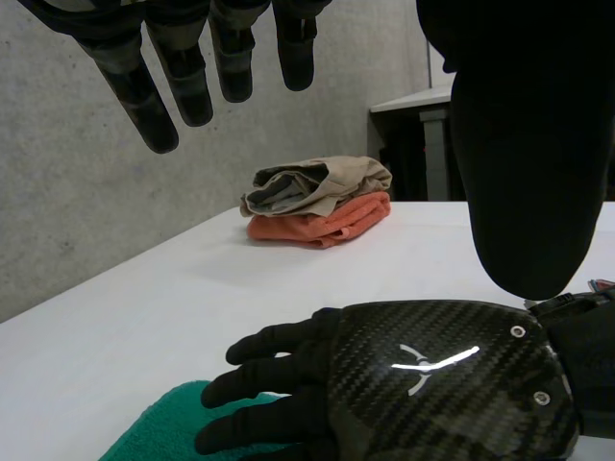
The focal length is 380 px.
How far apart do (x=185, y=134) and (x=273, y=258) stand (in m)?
0.44

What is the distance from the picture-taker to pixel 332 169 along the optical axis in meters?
0.58

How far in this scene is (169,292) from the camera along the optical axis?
1.862 ft

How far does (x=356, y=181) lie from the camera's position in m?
0.62

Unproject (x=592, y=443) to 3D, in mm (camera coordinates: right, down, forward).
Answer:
(180, 133, 238)

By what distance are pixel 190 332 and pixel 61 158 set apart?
0.43 m

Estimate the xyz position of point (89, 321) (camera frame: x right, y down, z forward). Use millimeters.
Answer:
(-309, 124, 529)

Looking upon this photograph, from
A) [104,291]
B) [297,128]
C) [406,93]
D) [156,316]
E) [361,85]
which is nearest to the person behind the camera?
[156,316]

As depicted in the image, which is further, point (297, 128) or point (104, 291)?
point (297, 128)

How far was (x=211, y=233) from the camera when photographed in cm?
81.3

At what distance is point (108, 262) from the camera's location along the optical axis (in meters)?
0.73

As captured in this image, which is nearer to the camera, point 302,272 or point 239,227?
point 302,272

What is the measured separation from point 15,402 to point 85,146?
0.46 meters

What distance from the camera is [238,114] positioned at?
102.4 centimetres

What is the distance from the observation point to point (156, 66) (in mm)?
799

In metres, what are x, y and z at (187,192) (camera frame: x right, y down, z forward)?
(-0.284, -0.097, 0.889)

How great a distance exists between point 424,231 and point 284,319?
0.29m

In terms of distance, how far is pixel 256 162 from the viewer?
1.09 meters

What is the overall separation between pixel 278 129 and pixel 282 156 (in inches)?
3.32

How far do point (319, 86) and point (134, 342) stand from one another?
1160 mm

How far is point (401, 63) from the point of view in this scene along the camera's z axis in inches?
82.44

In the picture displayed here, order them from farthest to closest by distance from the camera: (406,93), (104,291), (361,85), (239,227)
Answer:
(406,93), (361,85), (239,227), (104,291)

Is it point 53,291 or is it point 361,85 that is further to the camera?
point 361,85
